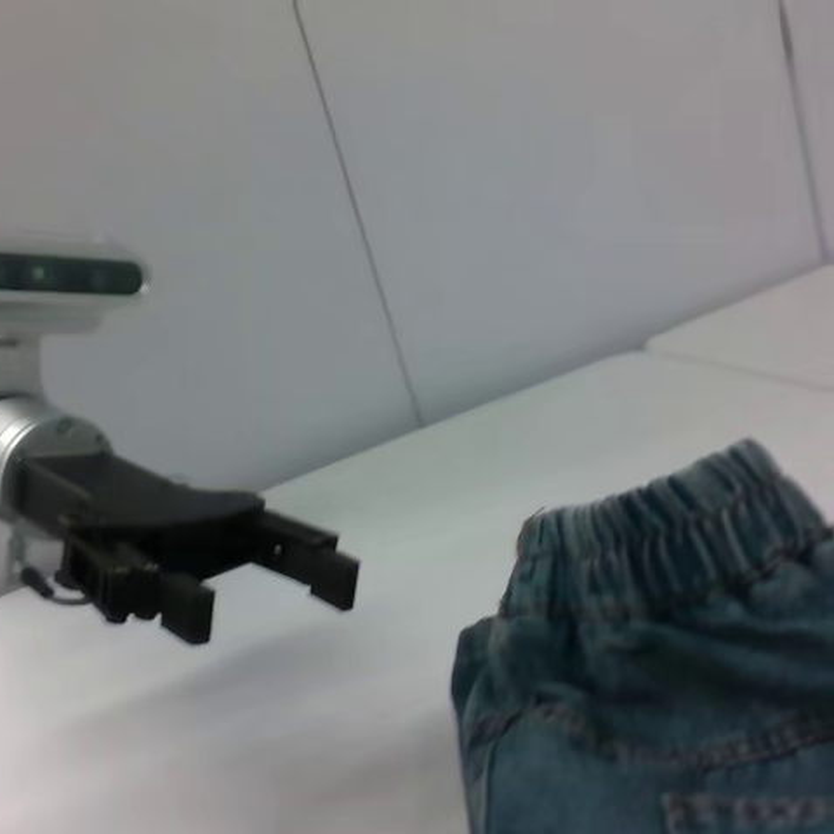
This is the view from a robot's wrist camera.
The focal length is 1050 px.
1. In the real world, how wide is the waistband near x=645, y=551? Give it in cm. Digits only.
4.1
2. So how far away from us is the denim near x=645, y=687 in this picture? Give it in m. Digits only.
0.370
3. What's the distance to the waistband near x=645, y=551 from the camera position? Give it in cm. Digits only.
35.9
